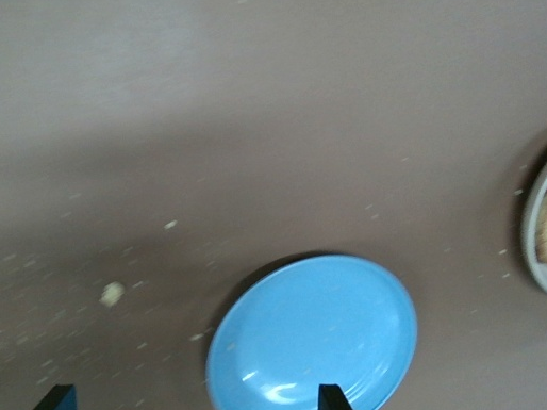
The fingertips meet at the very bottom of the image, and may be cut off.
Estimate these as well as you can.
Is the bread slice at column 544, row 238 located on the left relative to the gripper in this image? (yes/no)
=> No
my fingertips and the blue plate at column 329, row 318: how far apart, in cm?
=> 24.4 cm.
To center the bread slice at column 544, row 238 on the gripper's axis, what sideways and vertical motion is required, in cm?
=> Shift 31.1 cm right and 4.2 cm up.
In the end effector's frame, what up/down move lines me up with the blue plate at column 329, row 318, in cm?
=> The gripper should go 3.2 cm down.
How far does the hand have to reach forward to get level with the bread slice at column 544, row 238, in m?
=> The bread slice at column 544, row 238: 0.226 m.
